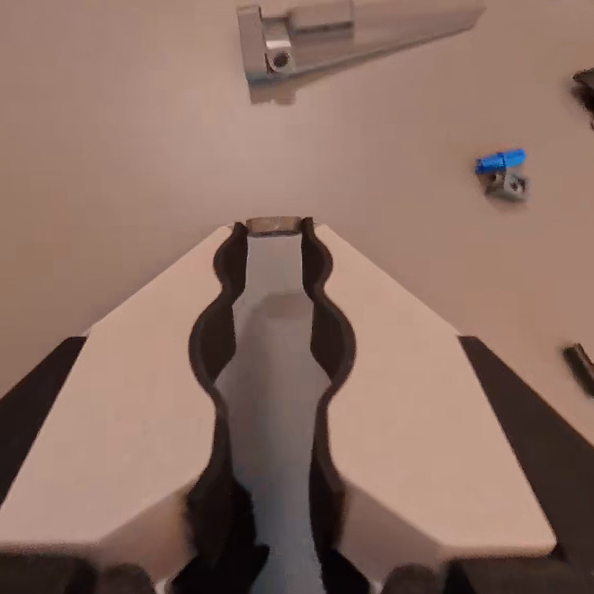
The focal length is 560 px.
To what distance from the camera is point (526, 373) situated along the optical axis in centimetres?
16.9

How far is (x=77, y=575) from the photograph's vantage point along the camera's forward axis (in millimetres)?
60

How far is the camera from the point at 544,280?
175 mm

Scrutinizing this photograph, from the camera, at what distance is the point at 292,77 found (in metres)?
0.191

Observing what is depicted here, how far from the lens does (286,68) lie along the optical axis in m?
0.180

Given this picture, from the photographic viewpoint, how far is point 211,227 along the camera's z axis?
180mm

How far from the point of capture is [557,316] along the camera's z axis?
17.2 cm

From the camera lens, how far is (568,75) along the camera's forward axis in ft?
0.625

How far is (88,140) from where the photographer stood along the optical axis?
18.7 centimetres
